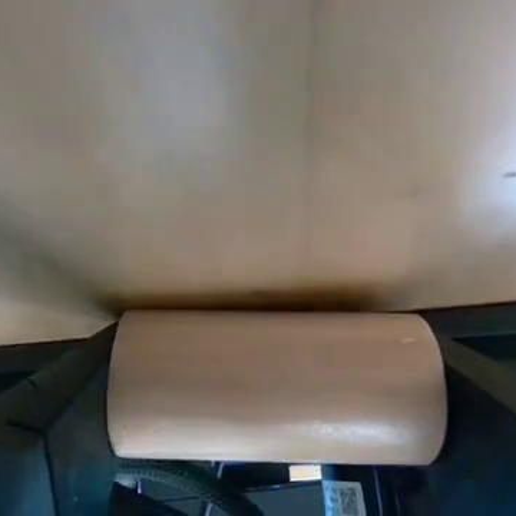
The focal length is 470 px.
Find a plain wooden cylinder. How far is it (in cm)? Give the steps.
Location: (255, 387)
Edge pixels: (109, 384), (445, 390)
Apparent size = √((445 - 109)² + (390 - 384)²) = 336 px
Real size ≈ 6.2 cm
Distance from the camera = focal length × real size / apparent size = 470 × 6.2 / 336 = 8.7 cm
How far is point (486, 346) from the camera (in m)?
0.11
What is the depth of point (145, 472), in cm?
12.5
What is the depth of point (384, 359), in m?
0.09
